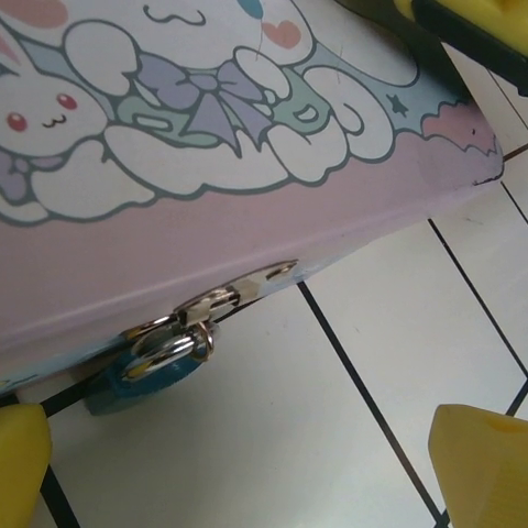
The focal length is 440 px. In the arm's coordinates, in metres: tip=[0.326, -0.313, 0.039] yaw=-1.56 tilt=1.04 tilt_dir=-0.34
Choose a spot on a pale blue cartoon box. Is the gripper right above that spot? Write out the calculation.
Pale blue cartoon box: at (215, 133)
Going straight down, the gripper lands at: (182, 439)
Error right in the picture: about -0.030 m (measured in the arm's xy plane; from this camera angle, the point appears right of the landing spot)
Error up in the picture: about 0.030 m
Picture right, in the arm's axes = (cos(yaw), sin(yaw)) = (cos(-1.56), sin(-1.56)) = (0.011, -1.000)
Picture up, in the arm's axes = (-sin(yaw), cos(yaw)) = (1.000, 0.011)
Move = error right * picture right + error up * picture up = -0.030 * (0.011, -1.000) + 0.030 * (1.000, 0.011) = (0.030, 0.030) m
Target = tip + move = (0.326, -0.313) + (0.030, 0.030) = (0.356, -0.283) m
Distance to move = sqrt(0.030^2 + 0.030^2) = 0.042 m
Lined up (within 0.02 m)? 0.042 >= 0.02, so no
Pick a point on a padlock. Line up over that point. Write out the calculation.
Padlock: at (147, 374)
Going straight down, the gripper lands at: (182, 439)
Error right in the picture: about -0.019 m
Error up in the picture: about 0.010 m
Picture right, in the arm's axes = (cos(yaw), sin(yaw)) = (cos(-1.56), sin(-1.56)) = (0.011, -1.000)
Picture up, in the arm's axes = (-sin(yaw), cos(yaw)) = (1.000, 0.011)
Move = error right * picture right + error up * picture up = -0.019 * (0.011, -1.000) + 0.010 * (1.000, 0.011) = (0.010, 0.019) m
Target = tip + move = (0.326, -0.313) + (0.010, 0.019) = (0.336, -0.294) m
Distance to move = sqrt(0.010^2 + 0.019^2) = 0.021 m
Lined up before moving (within 0.02 m)? 0.021 >= 0.02, so no
